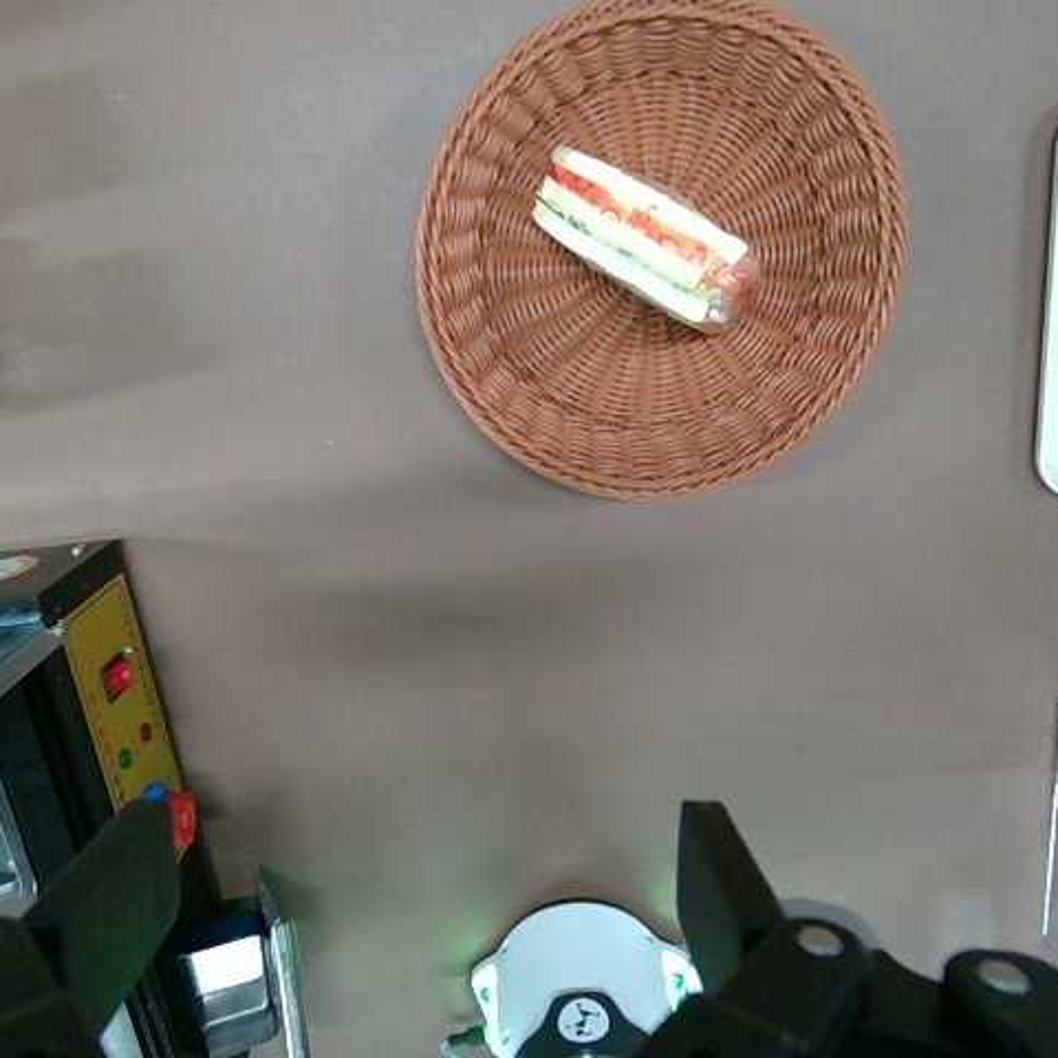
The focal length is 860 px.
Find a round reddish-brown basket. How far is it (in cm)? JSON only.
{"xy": [514, 375], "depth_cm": 56.9}
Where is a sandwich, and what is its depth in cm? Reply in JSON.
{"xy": [646, 239], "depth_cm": 46.6}
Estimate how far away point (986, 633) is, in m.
0.640
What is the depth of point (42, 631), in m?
0.510
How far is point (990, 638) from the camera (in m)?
0.642
